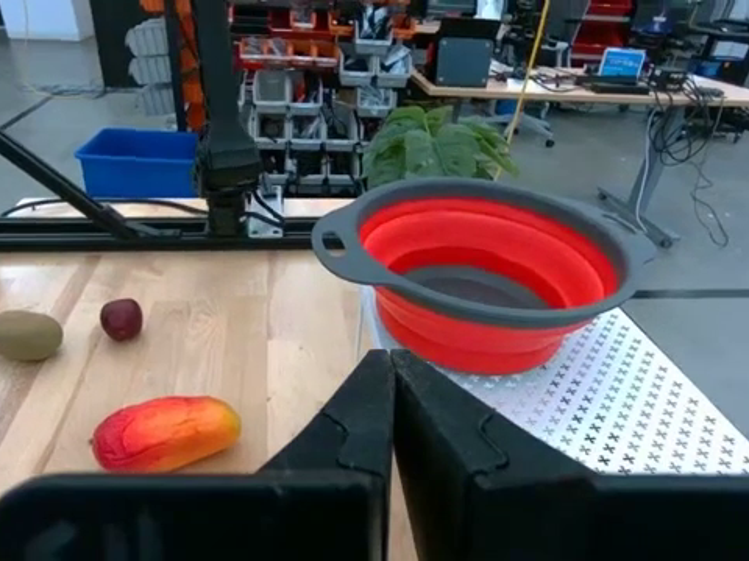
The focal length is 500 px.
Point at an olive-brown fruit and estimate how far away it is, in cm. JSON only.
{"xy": [21, 332], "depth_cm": 50.8}
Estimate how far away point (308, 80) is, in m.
2.283
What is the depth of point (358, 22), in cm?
211.7
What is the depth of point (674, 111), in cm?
261.6
